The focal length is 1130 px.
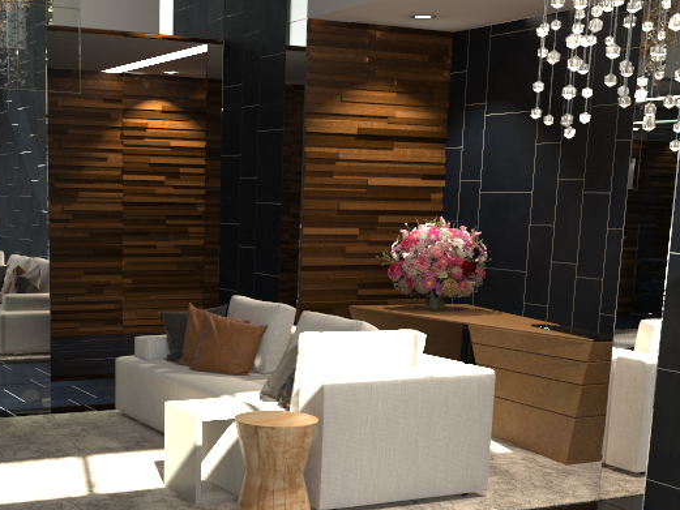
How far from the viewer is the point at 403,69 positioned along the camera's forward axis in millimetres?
9025

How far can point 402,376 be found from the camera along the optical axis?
5.59 metres

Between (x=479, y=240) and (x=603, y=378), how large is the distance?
2256 millimetres

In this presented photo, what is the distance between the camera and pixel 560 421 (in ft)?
22.6

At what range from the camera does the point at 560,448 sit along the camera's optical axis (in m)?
6.82

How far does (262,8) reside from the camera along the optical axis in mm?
9132

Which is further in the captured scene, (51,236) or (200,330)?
(51,236)

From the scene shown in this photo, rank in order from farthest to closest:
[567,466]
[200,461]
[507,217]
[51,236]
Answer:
[51,236]
[507,217]
[567,466]
[200,461]

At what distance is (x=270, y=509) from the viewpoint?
5044 mm

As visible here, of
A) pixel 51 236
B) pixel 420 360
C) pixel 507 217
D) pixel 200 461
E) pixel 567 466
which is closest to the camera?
pixel 200 461

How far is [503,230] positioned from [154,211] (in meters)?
5.07

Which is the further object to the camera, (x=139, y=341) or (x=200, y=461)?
(x=139, y=341)

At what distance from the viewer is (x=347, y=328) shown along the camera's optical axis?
21.1 ft

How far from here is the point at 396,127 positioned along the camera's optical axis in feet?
29.6

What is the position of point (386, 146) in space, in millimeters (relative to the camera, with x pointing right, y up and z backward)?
(343, 805, -8973)

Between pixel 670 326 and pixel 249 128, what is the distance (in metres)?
4.55

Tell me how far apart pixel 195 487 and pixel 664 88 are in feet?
9.68

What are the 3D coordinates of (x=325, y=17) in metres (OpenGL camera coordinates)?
(-0.13, 1.68, -8.52)

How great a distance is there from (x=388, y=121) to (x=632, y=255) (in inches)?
136

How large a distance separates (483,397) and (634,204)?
1.19m

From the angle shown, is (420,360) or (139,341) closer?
(420,360)

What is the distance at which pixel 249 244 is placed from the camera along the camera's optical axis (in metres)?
9.31

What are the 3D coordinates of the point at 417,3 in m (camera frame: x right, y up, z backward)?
(0.48, 1.63, -7.91)
